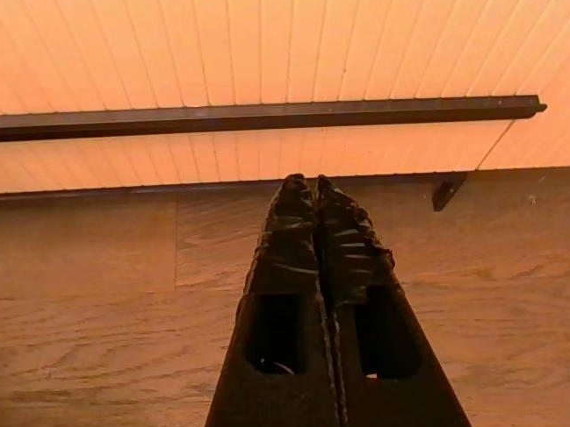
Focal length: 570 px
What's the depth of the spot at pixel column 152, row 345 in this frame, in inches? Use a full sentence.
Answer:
The distance between the lens and the spot at pixel column 152, row 345 is 26.1 in.
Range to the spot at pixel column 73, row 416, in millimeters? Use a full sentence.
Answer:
From the lens, the spot at pixel column 73, row 416 is about 632 mm away.
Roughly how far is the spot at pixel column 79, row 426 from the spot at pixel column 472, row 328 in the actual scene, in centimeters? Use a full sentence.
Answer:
Measured in 3D, the distance from the spot at pixel column 79, row 426 to the spot at pixel column 472, row 328 is 47.1 cm.
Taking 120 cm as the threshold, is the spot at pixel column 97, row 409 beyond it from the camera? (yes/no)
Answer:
No.
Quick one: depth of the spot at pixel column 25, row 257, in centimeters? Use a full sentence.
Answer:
From the lens, the spot at pixel column 25, row 257 is about 71.2 cm away.
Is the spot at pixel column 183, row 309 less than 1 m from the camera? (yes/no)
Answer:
Yes.
